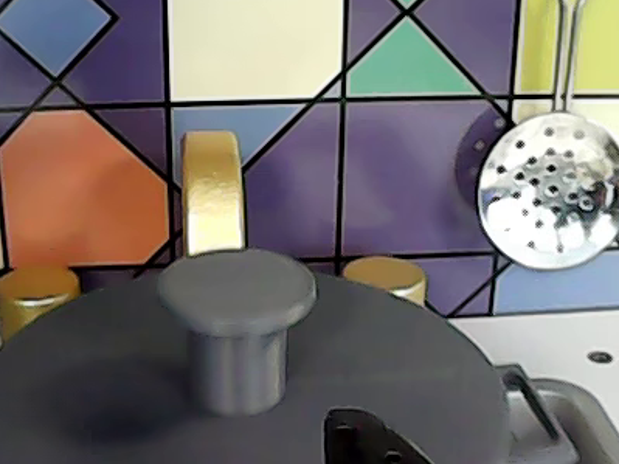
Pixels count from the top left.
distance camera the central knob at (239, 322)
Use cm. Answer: 15.2 cm
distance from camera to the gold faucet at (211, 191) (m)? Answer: 0.258 m
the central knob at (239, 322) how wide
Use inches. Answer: 0.8 in
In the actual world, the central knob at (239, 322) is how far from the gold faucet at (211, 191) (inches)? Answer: 4.3 in
